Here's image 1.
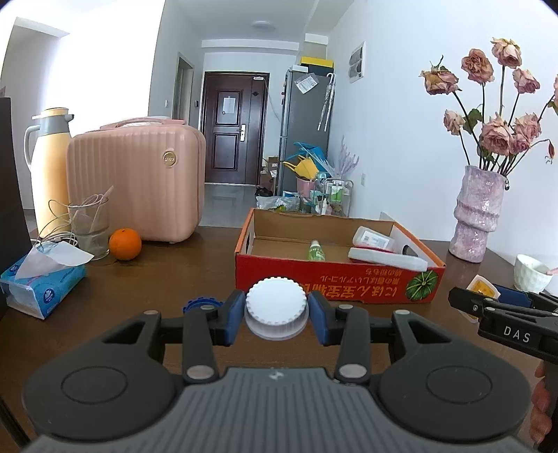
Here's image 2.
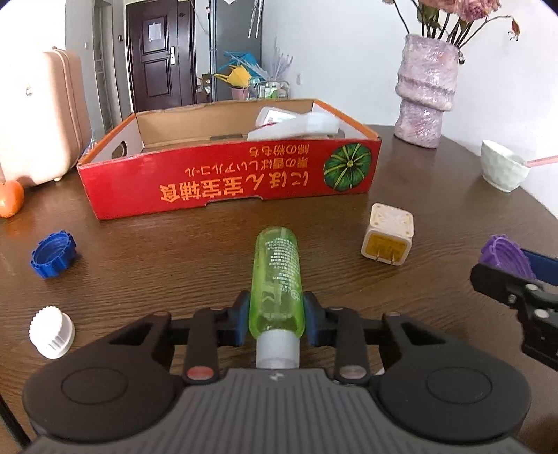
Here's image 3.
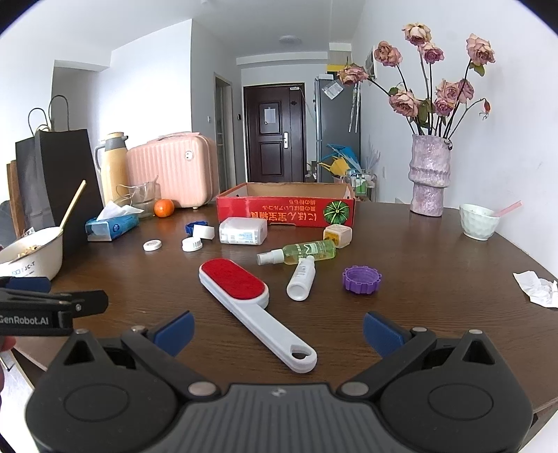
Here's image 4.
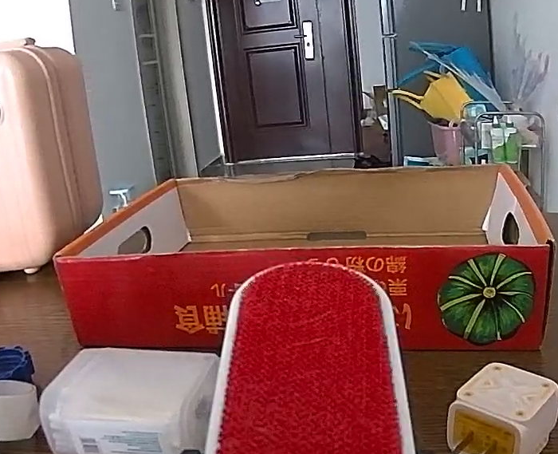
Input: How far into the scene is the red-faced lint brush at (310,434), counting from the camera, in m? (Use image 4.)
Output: Maybe 0.125 metres.
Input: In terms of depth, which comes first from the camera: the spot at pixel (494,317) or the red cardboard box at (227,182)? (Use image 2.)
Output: Pretty sure it's the spot at pixel (494,317).
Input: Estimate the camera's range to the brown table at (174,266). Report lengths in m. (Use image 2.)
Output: It's 0.199 metres away.
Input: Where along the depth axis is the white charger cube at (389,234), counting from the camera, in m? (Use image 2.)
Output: It's 0.189 metres away.
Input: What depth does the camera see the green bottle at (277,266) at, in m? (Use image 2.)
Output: Roughly 0.146 metres.
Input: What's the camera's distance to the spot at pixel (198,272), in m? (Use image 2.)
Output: 0.194 metres from the camera.
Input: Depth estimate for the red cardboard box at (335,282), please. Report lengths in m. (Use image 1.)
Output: That's 0.347 metres.
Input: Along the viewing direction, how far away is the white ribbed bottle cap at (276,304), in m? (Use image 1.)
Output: Roughly 0.132 metres from the viewpoint.
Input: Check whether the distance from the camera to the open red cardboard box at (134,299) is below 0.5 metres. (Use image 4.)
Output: yes
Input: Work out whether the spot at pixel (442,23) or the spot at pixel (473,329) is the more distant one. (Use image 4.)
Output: That would be the spot at pixel (442,23).
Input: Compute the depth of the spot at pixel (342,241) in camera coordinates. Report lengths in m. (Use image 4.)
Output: Estimated at 0.557 metres.
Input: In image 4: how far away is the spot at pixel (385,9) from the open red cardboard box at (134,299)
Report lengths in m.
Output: Best guess: 2.774 metres.
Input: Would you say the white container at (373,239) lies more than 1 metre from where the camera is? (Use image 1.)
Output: no
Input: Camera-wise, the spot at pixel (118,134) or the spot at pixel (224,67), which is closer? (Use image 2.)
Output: The closer one is the spot at pixel (118,134).
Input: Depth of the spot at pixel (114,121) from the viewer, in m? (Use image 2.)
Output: Looks like 2.943 metres.
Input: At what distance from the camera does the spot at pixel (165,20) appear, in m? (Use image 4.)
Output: Estimated at 3.923 metres.
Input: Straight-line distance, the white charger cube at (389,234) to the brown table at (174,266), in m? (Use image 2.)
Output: It's about 0.171 metres.
